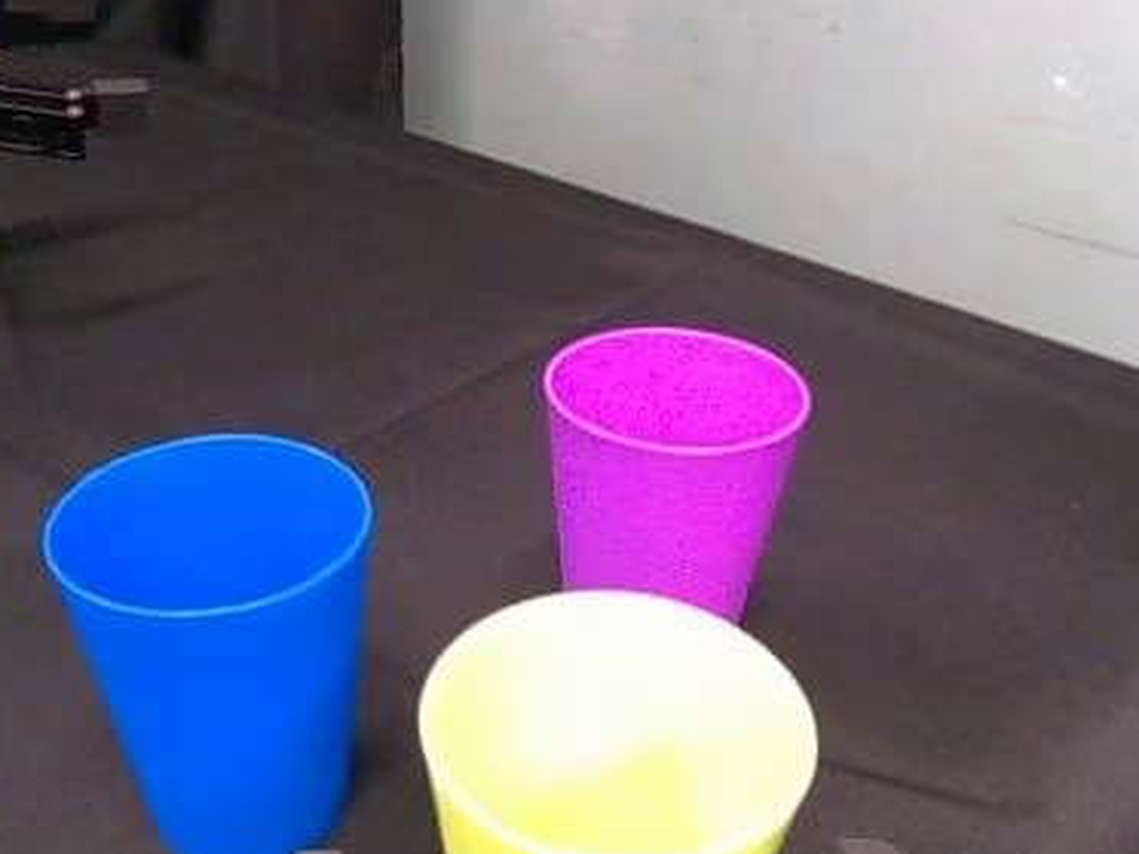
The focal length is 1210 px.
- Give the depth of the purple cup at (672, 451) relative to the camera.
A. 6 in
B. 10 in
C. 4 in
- B
